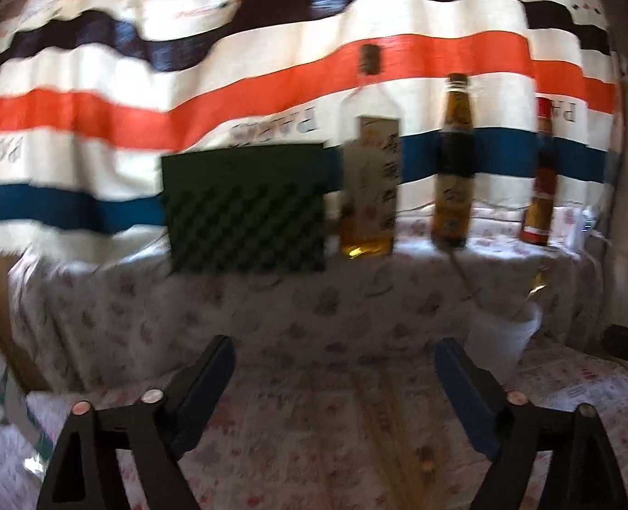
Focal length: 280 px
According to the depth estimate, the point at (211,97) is 29.4 centimetres from the camera.
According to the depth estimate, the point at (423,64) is 28.5 centimetres from the camera.
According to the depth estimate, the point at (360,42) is 27.5 centimetres from the camera.
